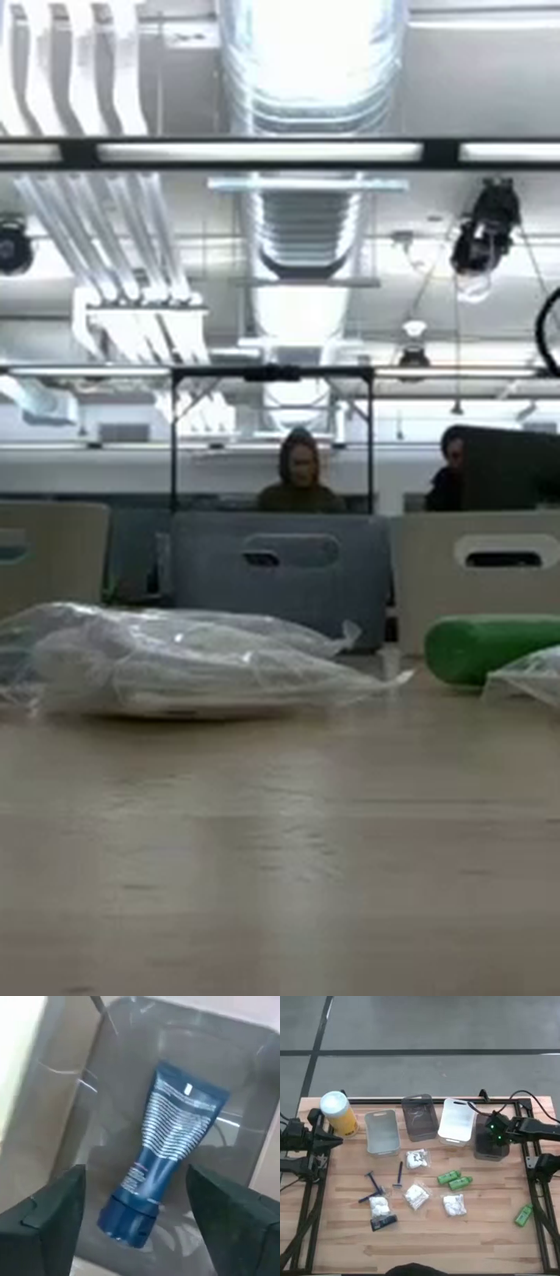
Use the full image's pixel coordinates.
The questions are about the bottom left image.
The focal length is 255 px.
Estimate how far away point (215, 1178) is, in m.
0.088
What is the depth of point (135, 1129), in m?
0.165
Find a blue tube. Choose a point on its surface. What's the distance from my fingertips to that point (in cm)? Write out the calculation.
Where the fingertips would meet: pixel (142, 1178), depth ≈ 10.9 cm
Blue tube: pixel (165, 1152), depth ≈ 14.6 cm
Forward = object depth - fingertip depth = 14.6 - 10.9 = 3.7 cm
Right of the fingertips ≈ 1.7 cm
Down from the fingertips ≈ -0.8 cm
Distance = √(forward² + right² + down²) = √(3.7² + 1.7² + (-0.8)²) = 4.1 cm
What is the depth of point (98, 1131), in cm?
17.1
